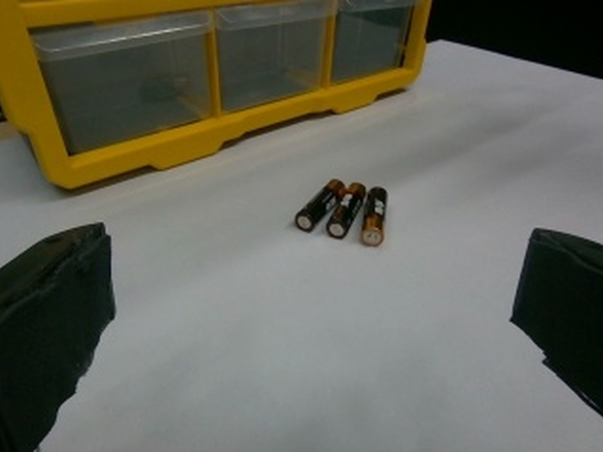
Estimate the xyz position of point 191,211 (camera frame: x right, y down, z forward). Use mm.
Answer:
(-75, -10, 272)

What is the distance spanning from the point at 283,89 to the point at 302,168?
0.090 meters

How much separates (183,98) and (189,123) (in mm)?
21

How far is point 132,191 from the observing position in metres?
0.287

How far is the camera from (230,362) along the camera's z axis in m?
0.184

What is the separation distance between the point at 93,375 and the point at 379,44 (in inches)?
15.48

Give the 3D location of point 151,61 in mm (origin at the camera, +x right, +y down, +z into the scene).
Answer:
(-104, -114, 276)

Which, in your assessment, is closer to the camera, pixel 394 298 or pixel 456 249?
pixel 394 298

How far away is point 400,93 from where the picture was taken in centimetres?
47.0

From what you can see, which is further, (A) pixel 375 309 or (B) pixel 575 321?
(A) pixel 375 309

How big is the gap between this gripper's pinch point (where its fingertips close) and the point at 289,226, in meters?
0.151

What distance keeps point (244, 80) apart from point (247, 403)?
0.842 ft

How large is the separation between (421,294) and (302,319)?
6.7cm

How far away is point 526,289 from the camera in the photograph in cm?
9.1

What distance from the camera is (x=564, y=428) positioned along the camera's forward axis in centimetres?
17.1

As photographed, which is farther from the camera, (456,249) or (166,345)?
(456,249)

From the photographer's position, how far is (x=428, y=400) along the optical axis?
0.579 ft

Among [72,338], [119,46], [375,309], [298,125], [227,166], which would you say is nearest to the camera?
[72,338]

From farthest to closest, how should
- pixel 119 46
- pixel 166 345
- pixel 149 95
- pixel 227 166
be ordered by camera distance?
pixel 227 166
pixel 149 95
pixel 119 46
pixel 166 345

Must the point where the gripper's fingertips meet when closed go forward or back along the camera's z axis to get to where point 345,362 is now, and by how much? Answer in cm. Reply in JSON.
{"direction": "forward", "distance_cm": 7.4}

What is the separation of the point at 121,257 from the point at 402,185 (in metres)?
0.203

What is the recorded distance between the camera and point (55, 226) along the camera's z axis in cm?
25.0

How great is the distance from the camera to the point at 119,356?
181 mm

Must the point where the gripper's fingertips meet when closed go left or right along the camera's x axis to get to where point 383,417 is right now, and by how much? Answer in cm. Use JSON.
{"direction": "right", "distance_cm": 3.1}

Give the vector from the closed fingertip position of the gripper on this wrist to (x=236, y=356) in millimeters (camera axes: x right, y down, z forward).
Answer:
(-32, 53, 73)

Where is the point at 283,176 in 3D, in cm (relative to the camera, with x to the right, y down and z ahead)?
(-1.4, -3.8, 31.5)

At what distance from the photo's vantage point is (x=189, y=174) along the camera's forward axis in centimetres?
31.0
